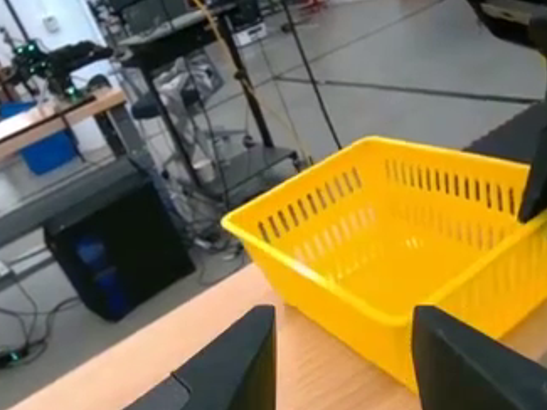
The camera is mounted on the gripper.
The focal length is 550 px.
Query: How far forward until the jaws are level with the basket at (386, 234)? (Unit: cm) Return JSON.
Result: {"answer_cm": 22.7}
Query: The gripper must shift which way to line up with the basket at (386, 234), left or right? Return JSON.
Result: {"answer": "right"}
